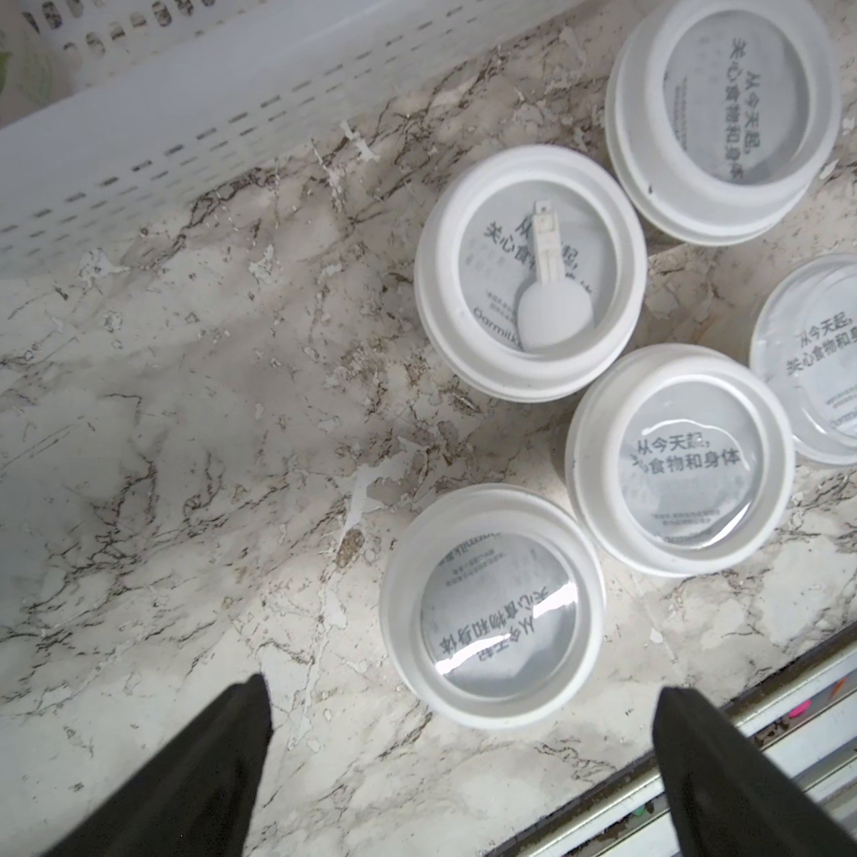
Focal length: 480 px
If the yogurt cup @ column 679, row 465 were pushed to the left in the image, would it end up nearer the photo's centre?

yes

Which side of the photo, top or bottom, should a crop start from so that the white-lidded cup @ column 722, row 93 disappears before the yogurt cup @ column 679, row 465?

top

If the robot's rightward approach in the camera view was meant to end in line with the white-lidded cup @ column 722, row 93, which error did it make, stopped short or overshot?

stopped short

